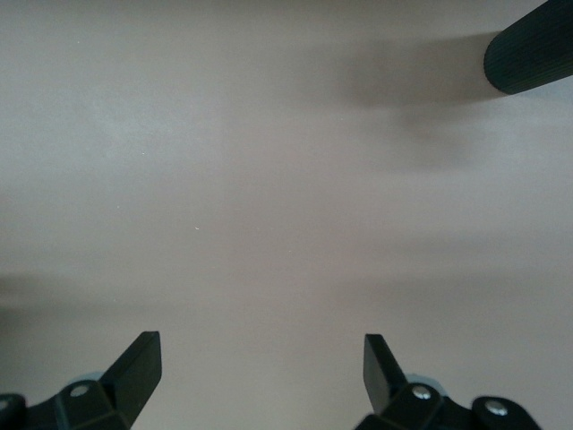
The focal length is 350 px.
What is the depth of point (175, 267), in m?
0.575
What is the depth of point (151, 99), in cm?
53.7
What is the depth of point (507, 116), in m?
0.538
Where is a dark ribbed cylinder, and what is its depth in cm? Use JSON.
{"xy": [530, 53], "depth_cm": 42.1}
